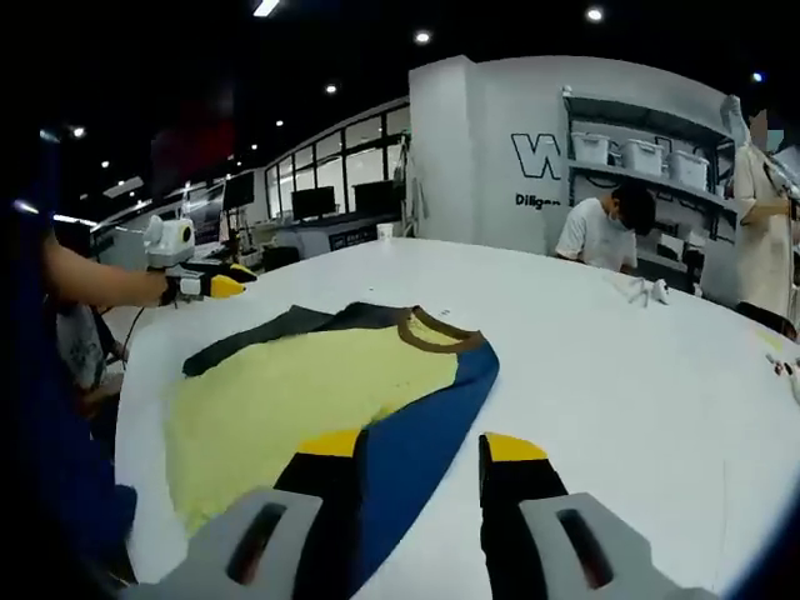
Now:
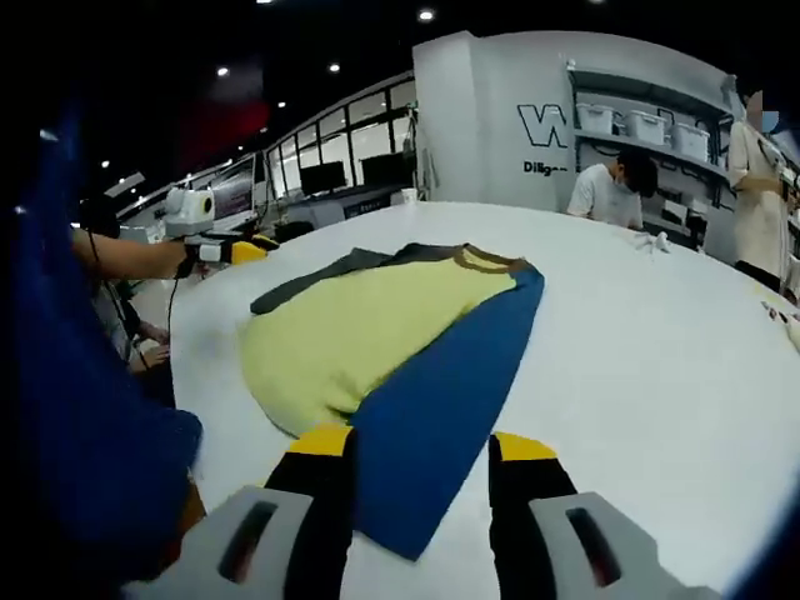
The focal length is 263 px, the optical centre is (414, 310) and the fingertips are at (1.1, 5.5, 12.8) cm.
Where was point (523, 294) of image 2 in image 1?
[466, 393]
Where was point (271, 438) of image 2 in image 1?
[177, 530]
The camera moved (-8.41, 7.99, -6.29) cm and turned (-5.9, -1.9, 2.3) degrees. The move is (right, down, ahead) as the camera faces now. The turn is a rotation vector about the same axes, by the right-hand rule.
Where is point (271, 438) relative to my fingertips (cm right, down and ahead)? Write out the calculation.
Match in image 1: (177, 530)
Lens distortion: too large to triangulate
Estimated depth ≈ 18.9 cm
Right of the camera ≈ -12.7 cm
Down from the camera ≈ 11.3 cm
Offset = (right, down, depth) - fingertips = (-12.7, 11.3, 18.9) - (1.1, 5.5, 12.8) = (-13.8, 5.8, 6.1) cm
Would the fingertips close on that exact spot? no
